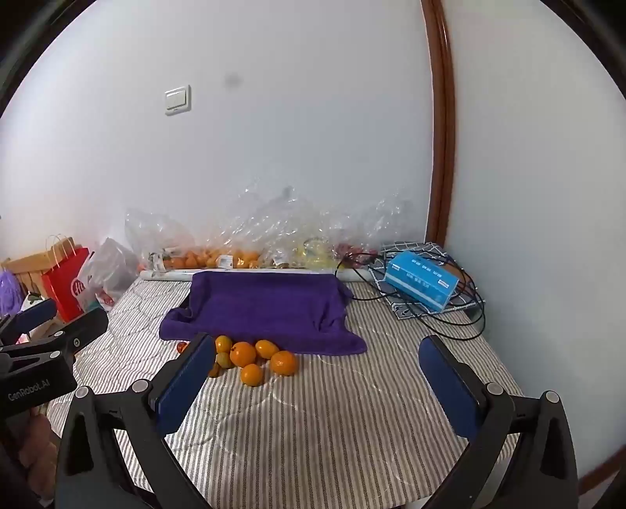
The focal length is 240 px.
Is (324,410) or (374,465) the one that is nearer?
(374,465)

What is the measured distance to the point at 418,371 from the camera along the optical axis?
351mm

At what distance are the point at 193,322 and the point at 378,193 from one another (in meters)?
0.612

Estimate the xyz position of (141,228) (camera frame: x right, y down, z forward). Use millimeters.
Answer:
(-431, -96, 472)

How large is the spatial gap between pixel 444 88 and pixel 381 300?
0.659 m

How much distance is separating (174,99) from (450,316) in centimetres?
94.3

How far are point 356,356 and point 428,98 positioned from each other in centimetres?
74.6

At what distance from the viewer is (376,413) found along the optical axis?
28.9 cm

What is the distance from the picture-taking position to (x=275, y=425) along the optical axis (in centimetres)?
27.3

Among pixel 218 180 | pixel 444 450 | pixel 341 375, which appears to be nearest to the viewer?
pixel 444 450

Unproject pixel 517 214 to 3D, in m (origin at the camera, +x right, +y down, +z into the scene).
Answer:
(0.426, -0.113, 0.374)

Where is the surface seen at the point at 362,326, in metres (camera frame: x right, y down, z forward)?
(0.088, 0.117, 0.460)

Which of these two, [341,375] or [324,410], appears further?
[341,375]

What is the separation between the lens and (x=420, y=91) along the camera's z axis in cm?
54.1

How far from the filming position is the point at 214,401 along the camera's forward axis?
0.297 meters

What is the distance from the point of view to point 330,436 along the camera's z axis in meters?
0.260

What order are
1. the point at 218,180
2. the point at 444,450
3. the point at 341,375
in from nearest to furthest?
the point at 444,450
the point at 341,375
the point at 218,180

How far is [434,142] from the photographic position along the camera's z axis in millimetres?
612

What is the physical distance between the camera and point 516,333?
1.232ft

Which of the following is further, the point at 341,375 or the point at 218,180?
the point at 218,180

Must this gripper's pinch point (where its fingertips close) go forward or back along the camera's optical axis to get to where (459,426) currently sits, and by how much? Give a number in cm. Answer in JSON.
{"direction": "back", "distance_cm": 6.8}

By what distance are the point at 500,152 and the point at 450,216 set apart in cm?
30.3

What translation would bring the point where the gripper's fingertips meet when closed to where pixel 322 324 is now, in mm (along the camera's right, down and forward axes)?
(9, 72, 324)

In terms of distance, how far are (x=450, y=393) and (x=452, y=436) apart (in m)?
0.280

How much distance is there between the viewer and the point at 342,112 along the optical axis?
1.882 ft

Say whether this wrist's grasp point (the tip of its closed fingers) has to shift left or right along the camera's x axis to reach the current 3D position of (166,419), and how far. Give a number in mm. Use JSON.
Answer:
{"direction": "left", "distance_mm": 52}

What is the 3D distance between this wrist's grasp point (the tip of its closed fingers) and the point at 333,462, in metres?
0.226
